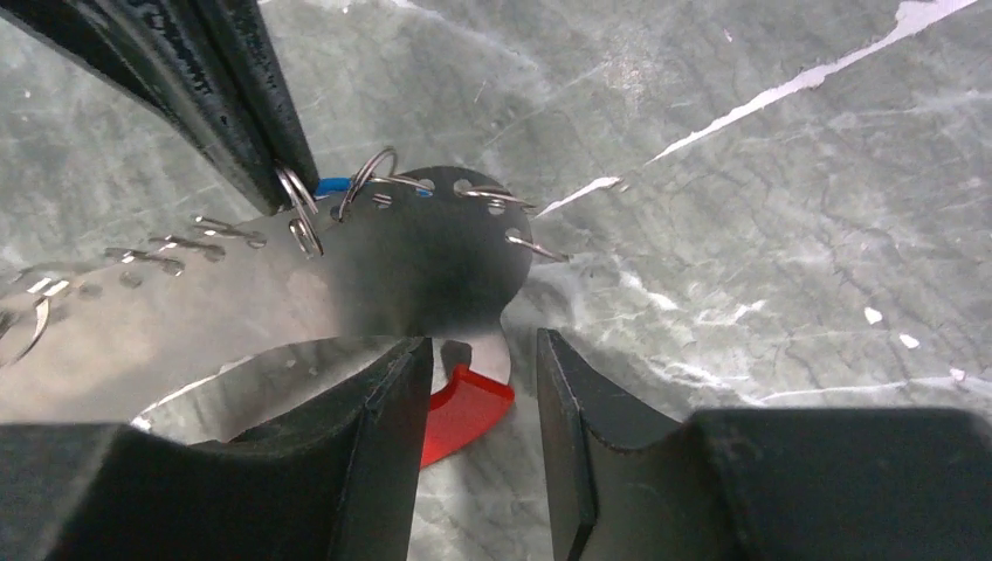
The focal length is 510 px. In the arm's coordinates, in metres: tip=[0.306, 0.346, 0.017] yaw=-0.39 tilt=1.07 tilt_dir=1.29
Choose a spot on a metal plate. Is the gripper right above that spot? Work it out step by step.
Metal plate: pixel (418, 274)
Going straight down, the gripper lands at: (485, 341)
Offset right in the image ≈ -0.015 m
Offset up in the image ≈ 0.018 m
Image right, in the arm's axes = (cos(yaw), sin(yaw)) = (cos(-0.39), sin(-0.39)) = (0.925, -0.380)
Image up, in the arm's axes = (-sin(yaw), cos(yaw)) = (0.380, 0.925)
Move = offset right * image right + offset up * image up = -0.015 * (0.925, -0.380) + 0.018 * (0.380, 0.925) = (-0.007, 0.022) m
New position = tip + move = (0.306, 0.346) + (-0.007, 0.022) = (0.299, 0.368) m
Length of the move = sqrt((-0.007)^2 + 0.022^2) = 0.023 m
Lined up (within 0.02 m)? 0.023 >= 0.02, so no
